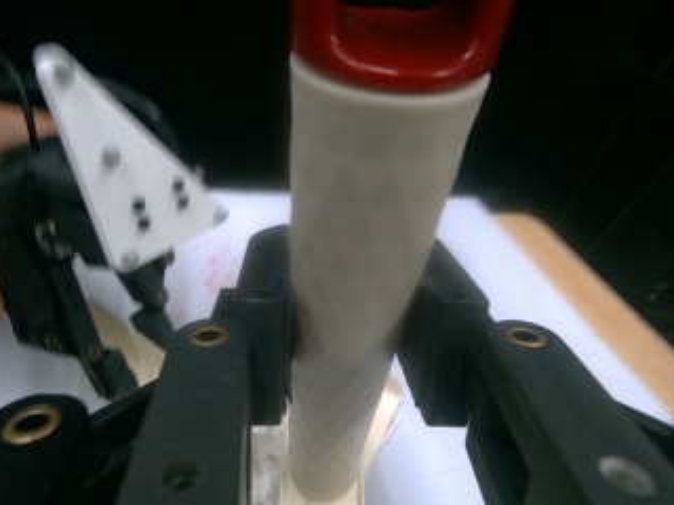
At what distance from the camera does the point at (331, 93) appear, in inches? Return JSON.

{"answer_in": 2.3}

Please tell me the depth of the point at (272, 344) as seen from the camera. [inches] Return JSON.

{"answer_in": 3.0}

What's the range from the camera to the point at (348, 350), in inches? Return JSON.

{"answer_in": 3.4}

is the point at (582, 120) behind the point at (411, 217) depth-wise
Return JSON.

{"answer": true}

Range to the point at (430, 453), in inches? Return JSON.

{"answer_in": 10.5}

